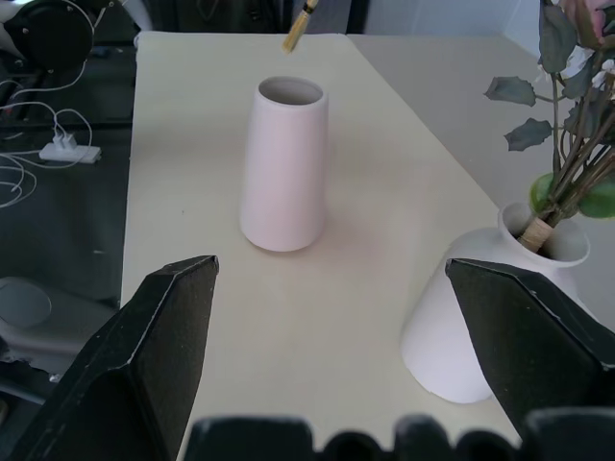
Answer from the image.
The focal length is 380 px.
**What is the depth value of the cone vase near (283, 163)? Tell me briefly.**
Depth: 0.284 m.

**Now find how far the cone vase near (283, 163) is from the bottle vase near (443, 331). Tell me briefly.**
It comes to 0.159 m.

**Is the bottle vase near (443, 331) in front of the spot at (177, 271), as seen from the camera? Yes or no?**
No

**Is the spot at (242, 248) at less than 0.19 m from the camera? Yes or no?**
No

